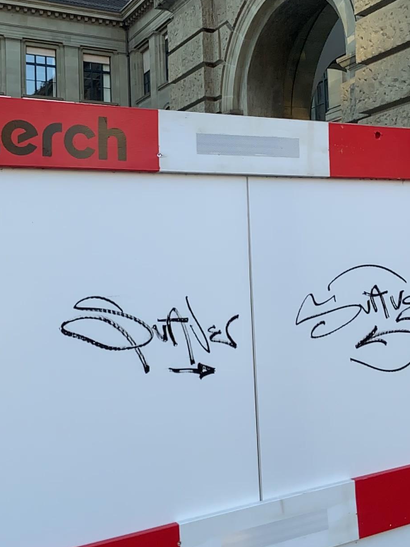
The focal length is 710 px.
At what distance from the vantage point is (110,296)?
64.1 inches

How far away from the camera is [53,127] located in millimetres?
1545

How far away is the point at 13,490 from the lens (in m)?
1.53

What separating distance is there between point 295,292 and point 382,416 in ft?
1.44

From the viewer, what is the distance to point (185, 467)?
5.61 ft

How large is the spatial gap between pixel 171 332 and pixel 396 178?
2.64ft

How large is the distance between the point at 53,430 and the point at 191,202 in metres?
0.60

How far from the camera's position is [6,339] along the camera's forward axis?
1519 mm

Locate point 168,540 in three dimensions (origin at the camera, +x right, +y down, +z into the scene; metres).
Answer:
(-0.08, 0.59, 1.65)

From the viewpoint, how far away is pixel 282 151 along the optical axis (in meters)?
1.81

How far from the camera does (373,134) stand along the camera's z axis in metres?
1.95

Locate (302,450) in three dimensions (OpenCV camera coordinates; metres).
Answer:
(0.25, 0.45, 1.86)

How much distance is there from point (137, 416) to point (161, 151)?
0.61 m

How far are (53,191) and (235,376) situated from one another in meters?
0.63

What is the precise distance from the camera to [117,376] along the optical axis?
163 centimetres

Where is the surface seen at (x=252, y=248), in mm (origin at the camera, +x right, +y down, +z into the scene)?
(119, -62, 1800)

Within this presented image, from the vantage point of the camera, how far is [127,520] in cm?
165
